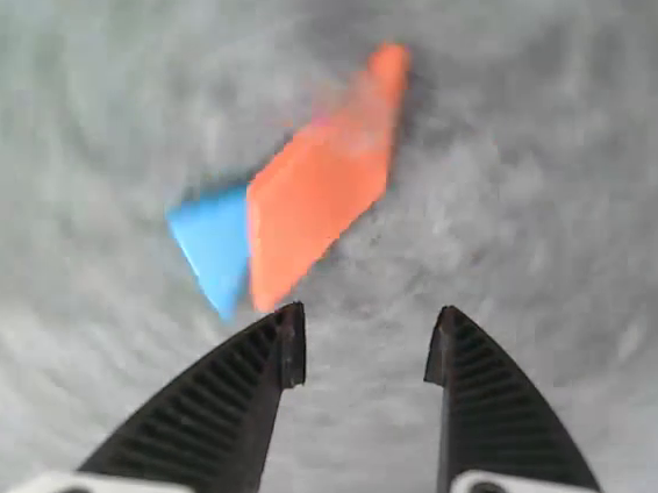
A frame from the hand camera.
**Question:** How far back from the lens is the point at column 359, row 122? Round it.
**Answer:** Around 12 cm.

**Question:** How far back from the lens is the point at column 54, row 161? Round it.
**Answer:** Around 14 cm.

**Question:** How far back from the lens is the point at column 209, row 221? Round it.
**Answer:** Around 14 cm.

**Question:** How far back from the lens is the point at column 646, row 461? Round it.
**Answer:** Around 19 cm.

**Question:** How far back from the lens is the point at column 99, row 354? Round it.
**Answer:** Around 17 cm.

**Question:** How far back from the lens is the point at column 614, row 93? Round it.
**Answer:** Around 12 cm.

